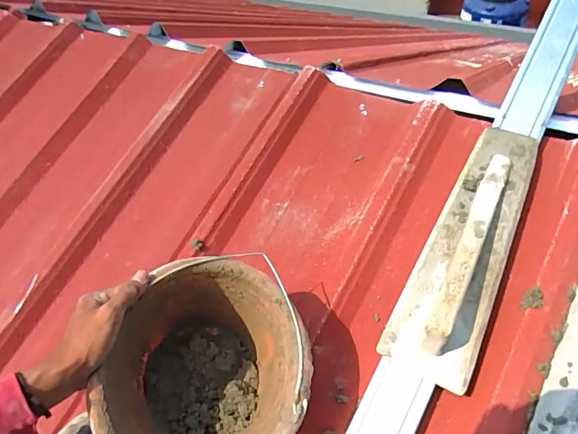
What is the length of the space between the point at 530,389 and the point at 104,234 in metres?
0.743

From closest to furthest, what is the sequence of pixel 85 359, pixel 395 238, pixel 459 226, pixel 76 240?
pixel 85 359 → pixel 459 226 → pixel 395 238 → pixel 76 240

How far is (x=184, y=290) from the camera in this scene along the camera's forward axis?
566mm

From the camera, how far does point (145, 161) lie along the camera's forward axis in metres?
0.884

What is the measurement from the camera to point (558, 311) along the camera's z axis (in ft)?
1.833

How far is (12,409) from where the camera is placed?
0.404 metres

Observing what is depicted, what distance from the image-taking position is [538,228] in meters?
0.625

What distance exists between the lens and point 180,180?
86.6 centimetres

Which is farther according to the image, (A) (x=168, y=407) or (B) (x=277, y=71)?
(B) (x=277, y=71)

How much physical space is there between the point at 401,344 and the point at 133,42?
36.79 inches

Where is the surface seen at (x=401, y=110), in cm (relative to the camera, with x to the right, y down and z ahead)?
(20.4, -19.3, 77.4)

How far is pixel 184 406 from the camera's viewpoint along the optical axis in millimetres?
588

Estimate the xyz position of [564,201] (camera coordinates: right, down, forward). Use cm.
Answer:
(39.8, -2.3, 62.0)

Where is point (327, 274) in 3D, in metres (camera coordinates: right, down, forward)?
(0.061, 0.091, 0.673)

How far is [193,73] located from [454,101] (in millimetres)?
552

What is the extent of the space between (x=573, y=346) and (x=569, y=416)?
0.268 feet

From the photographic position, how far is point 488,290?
0.583m

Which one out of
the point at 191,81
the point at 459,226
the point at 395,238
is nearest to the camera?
the point at 459,226

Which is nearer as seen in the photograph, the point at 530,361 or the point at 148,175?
the point at 530,361

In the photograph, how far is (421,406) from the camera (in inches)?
21.55

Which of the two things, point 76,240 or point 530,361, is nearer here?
point 530,361

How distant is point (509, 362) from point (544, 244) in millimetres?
177

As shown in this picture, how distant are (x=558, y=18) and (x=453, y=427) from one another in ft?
2.286
